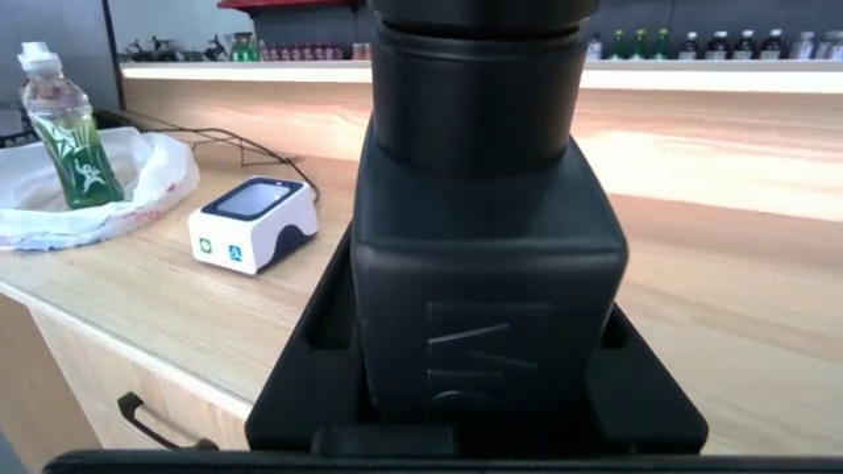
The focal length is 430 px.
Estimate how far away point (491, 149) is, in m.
0.064
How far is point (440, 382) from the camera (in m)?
0.069
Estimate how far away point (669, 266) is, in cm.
43.6
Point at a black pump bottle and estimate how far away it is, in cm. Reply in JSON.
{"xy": [481, 250], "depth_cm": 5.6}
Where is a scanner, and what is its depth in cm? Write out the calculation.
Pixel: (254, 223)
Edges: (198, 259), (313, 190)
Span in the image = √((313 - 198)² + (259 - 190)²) = 134 px
Actual span ≈ 15.0 cm
Distance = focal length × actual span / span in the image = 430 × 15.0 / 134 = 48.1 cm
